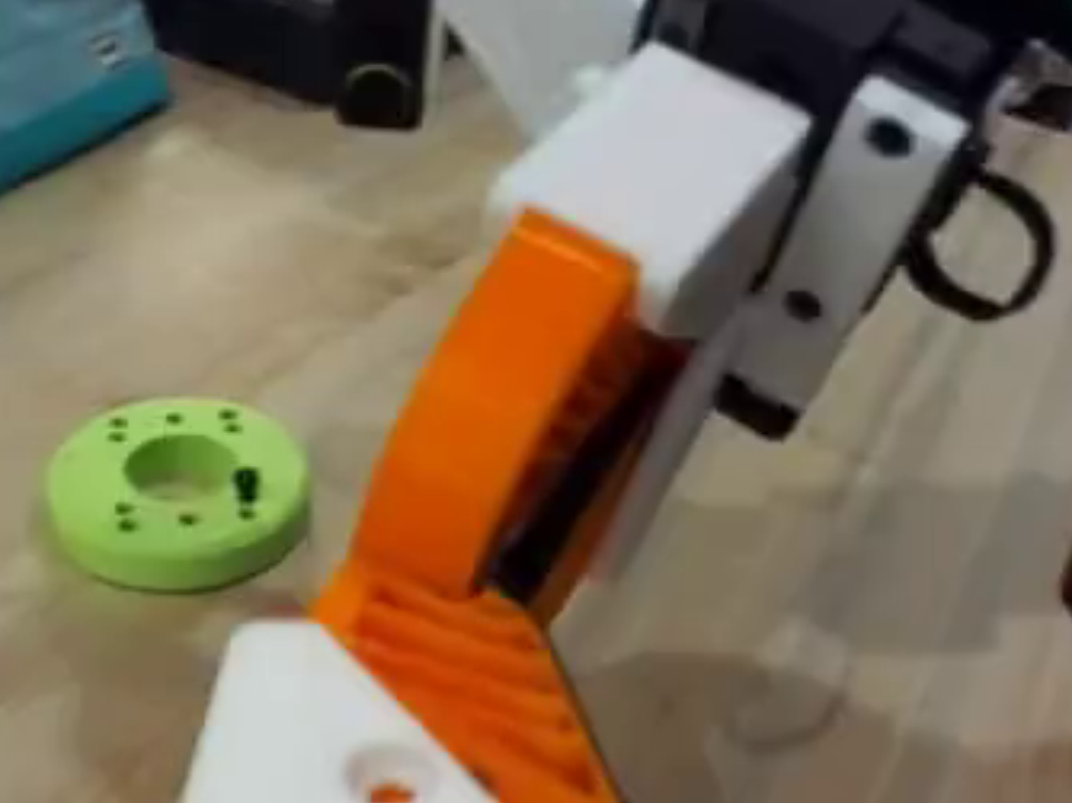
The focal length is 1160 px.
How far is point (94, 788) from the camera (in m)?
0.324
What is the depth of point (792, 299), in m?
0.220
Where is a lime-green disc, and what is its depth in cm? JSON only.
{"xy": [177, 481], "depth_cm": 42.3}
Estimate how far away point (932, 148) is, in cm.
18.5
